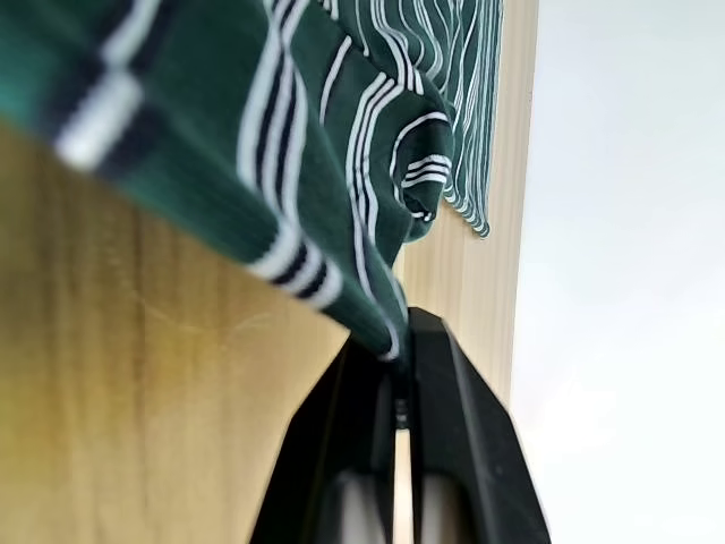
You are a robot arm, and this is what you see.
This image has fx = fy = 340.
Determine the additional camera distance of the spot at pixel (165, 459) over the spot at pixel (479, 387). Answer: My estimate is 3cm.
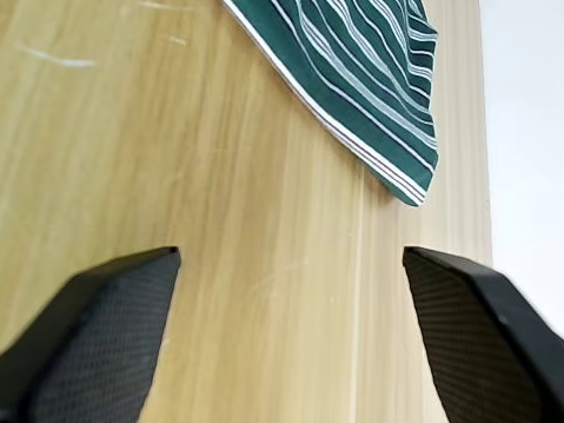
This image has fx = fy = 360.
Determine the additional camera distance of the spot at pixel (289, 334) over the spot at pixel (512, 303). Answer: My estimate is 11cm.
